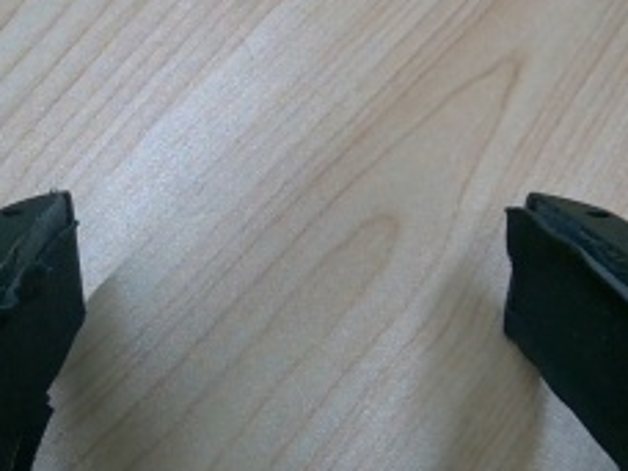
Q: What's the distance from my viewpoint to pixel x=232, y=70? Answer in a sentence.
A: It's roughly 12.5 centimetres from the lens.
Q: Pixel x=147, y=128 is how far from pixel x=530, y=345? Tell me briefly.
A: Close to 8.0 centimetres.
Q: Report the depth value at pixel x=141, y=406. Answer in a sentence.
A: I'd say 9.3 centimetres.
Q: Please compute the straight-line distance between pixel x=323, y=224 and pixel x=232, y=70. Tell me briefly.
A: Roughly 4.0 centimetres in a straight line.
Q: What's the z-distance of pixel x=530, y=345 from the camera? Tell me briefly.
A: Estimated at 9.7 centimetres.
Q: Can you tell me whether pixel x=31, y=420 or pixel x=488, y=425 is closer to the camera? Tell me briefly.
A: Pixel x=31, y=420, by the look of it.
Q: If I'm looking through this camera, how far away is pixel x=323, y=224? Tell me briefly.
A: Around 11.1 centimetres.
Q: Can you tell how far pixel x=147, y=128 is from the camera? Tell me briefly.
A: Roughly 11.7 centimetres.
